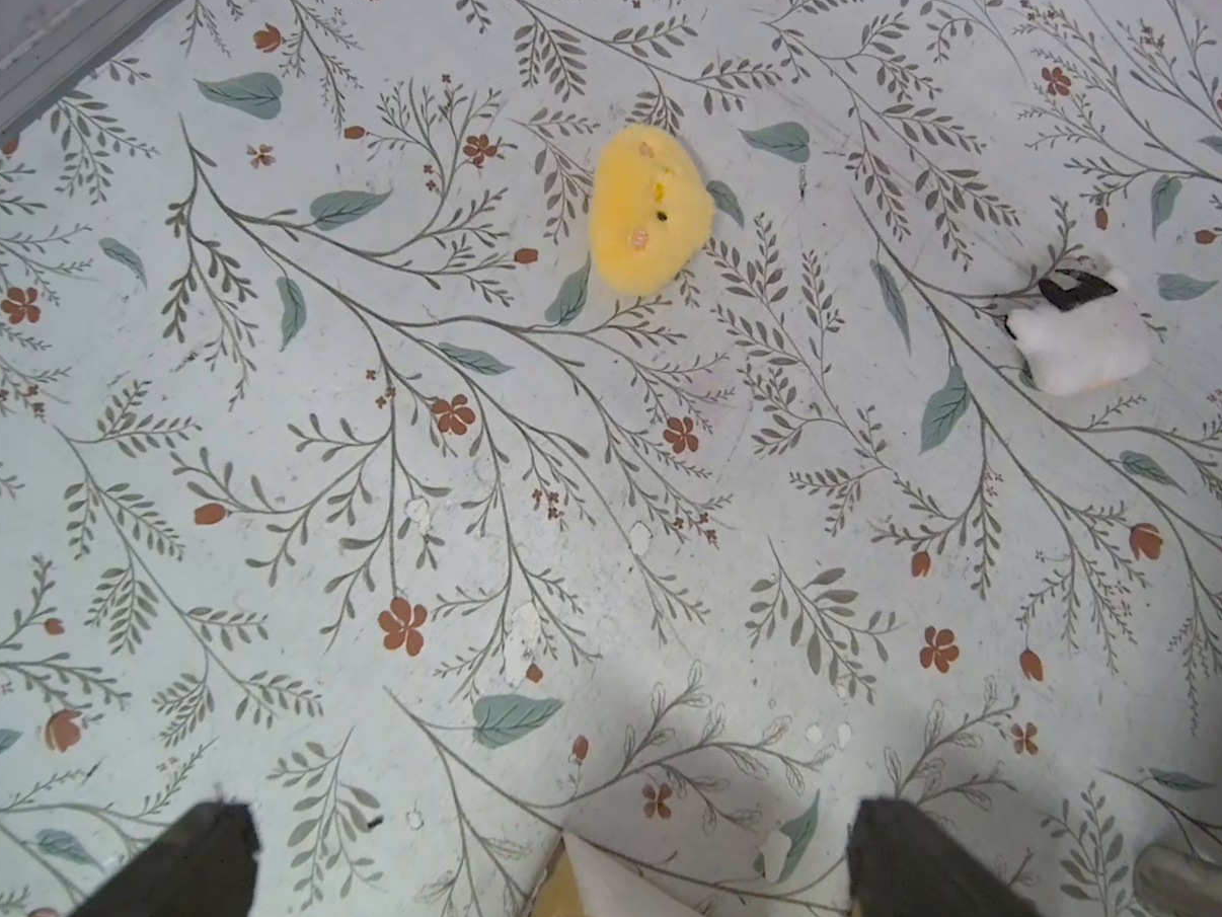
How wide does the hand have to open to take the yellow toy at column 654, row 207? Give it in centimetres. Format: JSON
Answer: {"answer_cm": 4.8}
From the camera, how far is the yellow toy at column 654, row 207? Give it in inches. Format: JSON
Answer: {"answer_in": 10.0}
